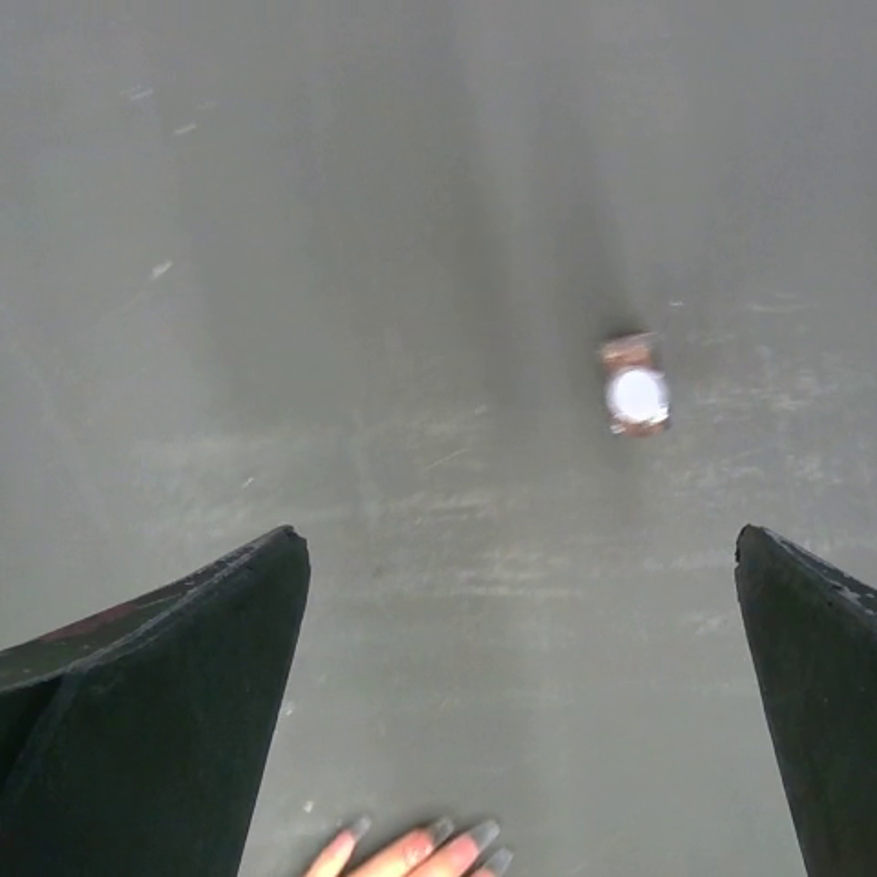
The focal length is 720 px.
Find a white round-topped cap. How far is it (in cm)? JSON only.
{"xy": [636, 393], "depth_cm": 21.1}
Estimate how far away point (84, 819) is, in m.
0.075
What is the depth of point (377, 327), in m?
0.279
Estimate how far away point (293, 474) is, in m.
0.293
